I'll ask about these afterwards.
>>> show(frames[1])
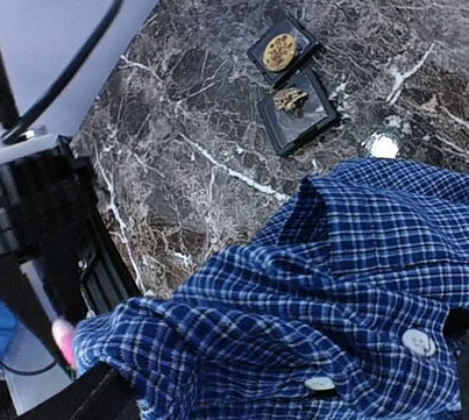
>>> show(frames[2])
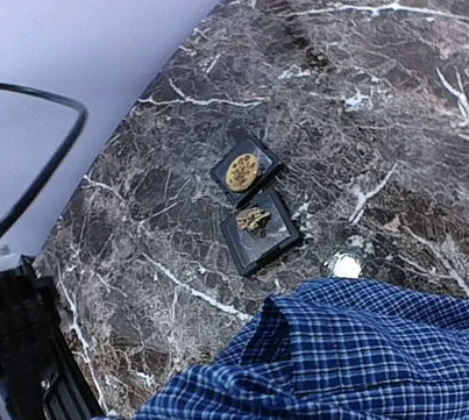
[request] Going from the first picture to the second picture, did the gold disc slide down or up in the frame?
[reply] down
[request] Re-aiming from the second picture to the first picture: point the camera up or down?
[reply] down
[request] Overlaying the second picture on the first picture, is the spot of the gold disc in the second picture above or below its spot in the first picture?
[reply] below
